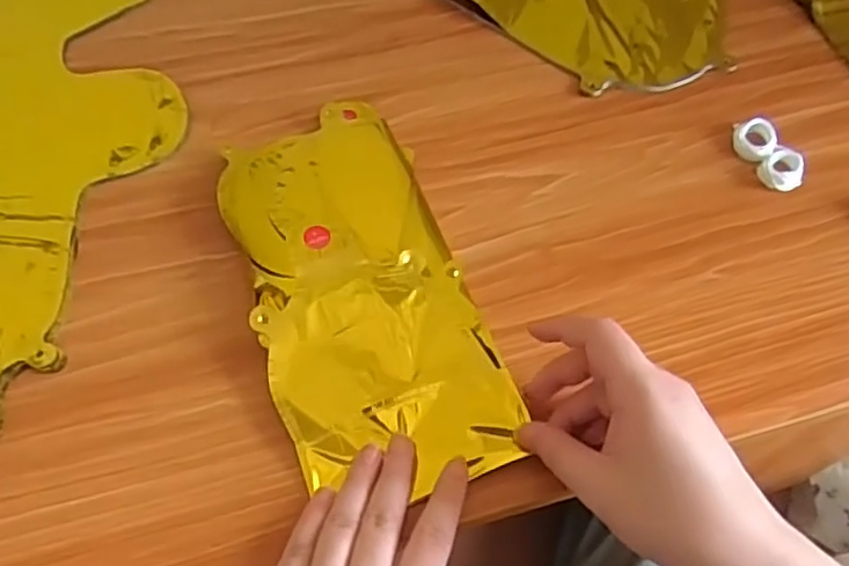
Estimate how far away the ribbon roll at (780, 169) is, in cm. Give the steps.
Opposite edges: (756, 169), (804, 169)
Actual size ~ 3.2 cm
Size in pixels = 804 - 756 = 48 px
Focal length ~ 710 px
Distance from the camera = focal length * actual size / size in pixels = 710 * 3.2 / 48 = 47.3 cm
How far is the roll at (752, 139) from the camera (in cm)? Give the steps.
Opposite edges: (731, 139), (779, 139)
Actual size ~ 3.3 cm
Size in pixels = 779 - 731 = 48 px
Distance from the camera = focal length * actual size / size in pixels = 710 * 3.3 / 48 = 48.8 cm
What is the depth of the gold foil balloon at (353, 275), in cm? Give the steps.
Opposite edges: (269, 143), (426, 495)
Actual size ~ 22.8 cm
Size in pixels = sqrt((426 - 269)**2 + (495 - 143)**2) = 385 px
Distance from the camera = focal length * actual size / size in pixels = 710 * 22.8 / 385 = 42.0 cm
